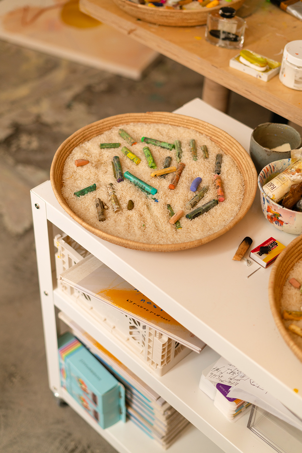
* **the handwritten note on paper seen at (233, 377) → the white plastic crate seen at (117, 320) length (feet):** 1
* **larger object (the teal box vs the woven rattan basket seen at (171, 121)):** woven rattan basket
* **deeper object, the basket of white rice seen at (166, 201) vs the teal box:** teal box
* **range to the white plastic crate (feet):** 4
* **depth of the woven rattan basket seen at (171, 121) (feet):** 4
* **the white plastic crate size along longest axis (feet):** 1
